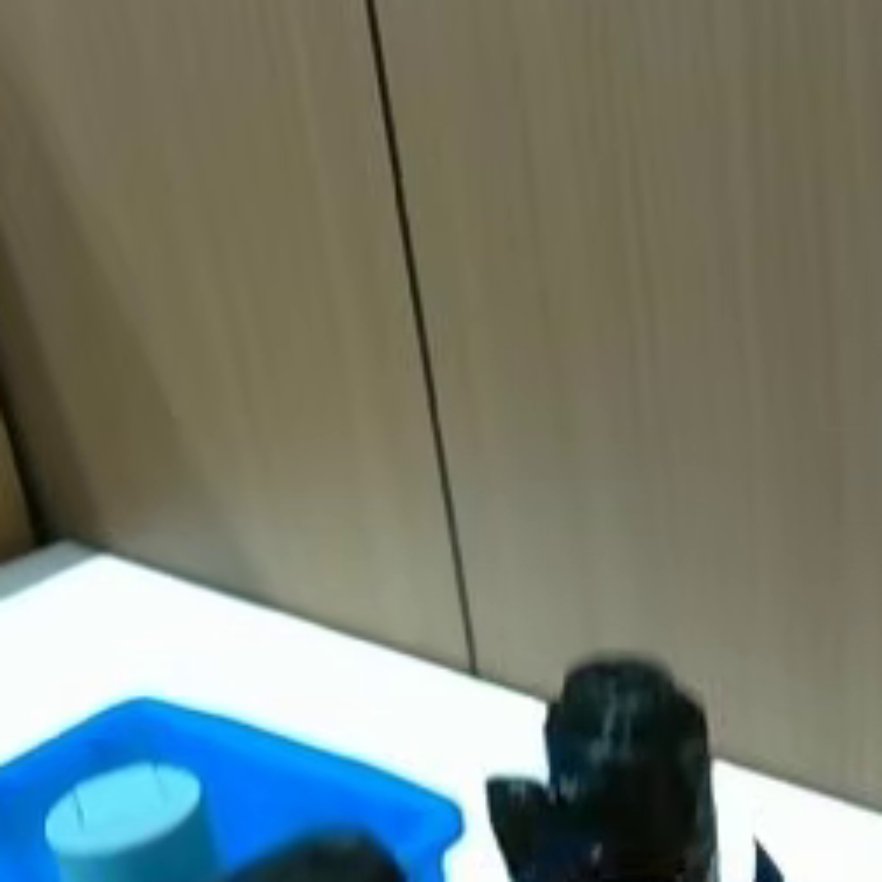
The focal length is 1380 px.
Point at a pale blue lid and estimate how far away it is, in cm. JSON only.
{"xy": [134, 841], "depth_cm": 42.8}
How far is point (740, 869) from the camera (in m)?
0.530
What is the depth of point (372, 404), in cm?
66.5
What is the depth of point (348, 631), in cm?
75.4
